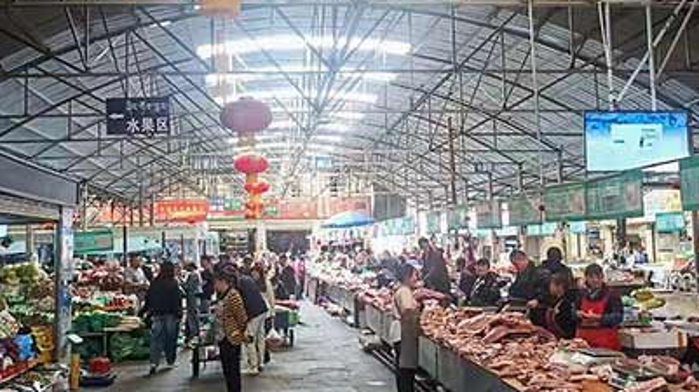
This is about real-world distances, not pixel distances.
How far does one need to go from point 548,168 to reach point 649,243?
4402mm

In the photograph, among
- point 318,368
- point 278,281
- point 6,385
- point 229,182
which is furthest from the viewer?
point 229,182

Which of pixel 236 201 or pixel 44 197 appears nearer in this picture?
pixel 44 197

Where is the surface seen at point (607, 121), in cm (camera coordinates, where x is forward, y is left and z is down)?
(895, -282, -82)

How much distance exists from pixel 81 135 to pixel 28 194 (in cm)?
1485

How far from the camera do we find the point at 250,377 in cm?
1124

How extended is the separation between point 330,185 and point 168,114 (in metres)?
26.5

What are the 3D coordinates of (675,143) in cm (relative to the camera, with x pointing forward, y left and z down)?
(912, -361, -59)

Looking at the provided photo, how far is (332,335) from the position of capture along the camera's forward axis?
16.5 meters

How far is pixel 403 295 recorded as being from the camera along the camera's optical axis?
903 centimetres

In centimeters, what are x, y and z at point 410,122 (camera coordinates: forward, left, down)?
(2691, -202, -245)

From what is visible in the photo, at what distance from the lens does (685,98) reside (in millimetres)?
16721

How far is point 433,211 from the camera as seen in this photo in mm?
20652

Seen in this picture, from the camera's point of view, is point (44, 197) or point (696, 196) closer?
point (696, 196)

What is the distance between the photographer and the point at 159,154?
28.0 m

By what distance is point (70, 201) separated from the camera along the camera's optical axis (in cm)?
1099

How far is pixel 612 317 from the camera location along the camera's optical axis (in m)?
7.65

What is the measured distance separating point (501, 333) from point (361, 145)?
25923 mm

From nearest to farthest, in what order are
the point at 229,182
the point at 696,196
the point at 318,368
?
1. the point at 696,196
2. the point at 318,368
3. the point at 229,182

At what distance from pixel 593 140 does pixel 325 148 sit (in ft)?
87.5

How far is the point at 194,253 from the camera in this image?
992 inches

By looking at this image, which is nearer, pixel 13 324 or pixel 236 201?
pixel 13 324

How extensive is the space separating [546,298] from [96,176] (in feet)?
79.8
